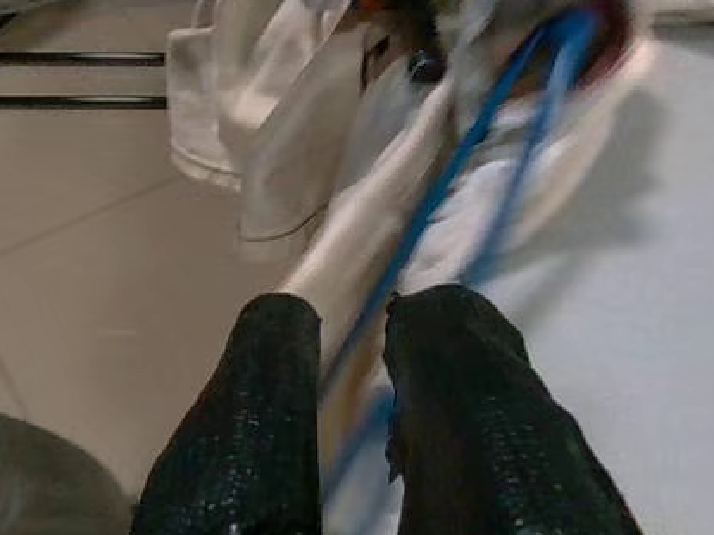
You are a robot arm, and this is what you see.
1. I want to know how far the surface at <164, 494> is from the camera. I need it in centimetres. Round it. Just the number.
6
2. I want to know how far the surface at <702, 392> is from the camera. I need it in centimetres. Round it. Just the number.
22
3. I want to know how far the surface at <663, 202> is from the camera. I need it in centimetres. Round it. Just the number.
27
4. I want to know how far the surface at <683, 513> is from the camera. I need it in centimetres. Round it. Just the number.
19
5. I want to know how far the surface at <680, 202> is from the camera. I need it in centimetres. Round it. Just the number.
27
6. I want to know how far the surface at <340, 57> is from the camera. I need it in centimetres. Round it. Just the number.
29
